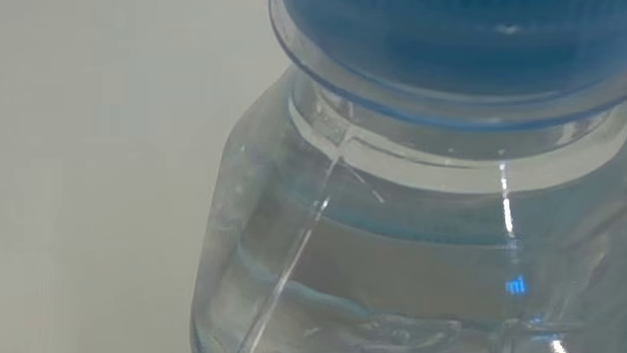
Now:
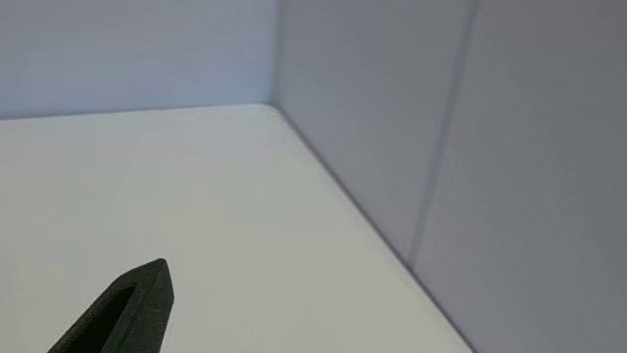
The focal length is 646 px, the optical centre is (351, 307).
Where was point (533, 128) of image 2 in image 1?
out of view
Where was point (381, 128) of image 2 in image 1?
out of view
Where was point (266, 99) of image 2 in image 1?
out of view
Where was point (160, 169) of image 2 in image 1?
out of view
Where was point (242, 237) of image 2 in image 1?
out of view
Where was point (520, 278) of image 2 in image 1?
out of view
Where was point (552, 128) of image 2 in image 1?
out of view
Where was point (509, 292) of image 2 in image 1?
out of view
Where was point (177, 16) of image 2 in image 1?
out of view
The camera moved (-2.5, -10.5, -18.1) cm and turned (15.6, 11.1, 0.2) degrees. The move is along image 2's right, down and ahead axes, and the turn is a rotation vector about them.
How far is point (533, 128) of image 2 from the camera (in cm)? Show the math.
Same point in image 1: out of view, so can't triangulate
Estimated depth: about 49.8 cm
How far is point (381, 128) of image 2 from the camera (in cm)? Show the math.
Same point in image 1: out of view, so can't triangulate
Estimated depth: about 70.6 cm
